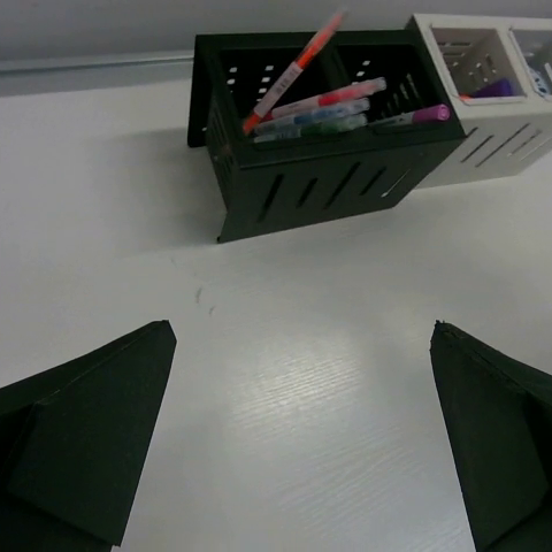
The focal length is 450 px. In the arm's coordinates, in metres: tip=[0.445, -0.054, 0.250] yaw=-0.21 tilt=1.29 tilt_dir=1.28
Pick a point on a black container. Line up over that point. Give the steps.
Black container: at (282, 184)
Where the gripper would land: (229, 414)
Error right in the image ≈ 0.018 m
Error up in the image ≈ 0.149 m
Image right, in the arm's axes = (cos(yaw), sin(yaw)) = (cos(-0.21), sin(-0.21)) = (0.978, -0.208)
Image up, in the arm's axes = (-sin(yaw), cos(yaw)) = (0.208, 0.978)
Move = error right · image right + error up · image up = 0.018 · (0.978, -0.208) + 0.149 · (0.208, 0.978) = (0.049, 0.142) m
Goal = tip + move = (0.445, -0.054) + (0.049, 0.142) = (0.494, 0.088) m
Length of the move = √(0.049² + 0.142²) = 0.150 m
Lined up before the move (within 0.02 m)? 0.150 ≥ 0.02, so no
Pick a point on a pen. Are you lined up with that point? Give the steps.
Pen: at (320, 39)
Where the gripper would land: (229, 414)
Error right in the image ≈ 0.033 m
Error up in the image ≈ 0.239 m
Image right, in the arm's axes = (cos(yaw), sin(yaw)) = (cos(-0.21), sin(-0.21)) = (0.978, -0.208)
Image up, in the arm's axes = (-sin(yaw), cos(yaw)) = (0.208, 0.978)
Move = error right · image right + error up · image up = 0.033 · (0.978, -0.208) + 0.239 · (0.208, 0.978) = (0.082, 0.227) m
Goal = tip + move = (0.445, -0.054) + (0.082, 0.227) = (0.527, 0.173) m
Length of the move = √(0.082² + 0.227²) = 0.241 m
Lined up (within 0.02 m)? 0.241 ≥ 0.02, so no
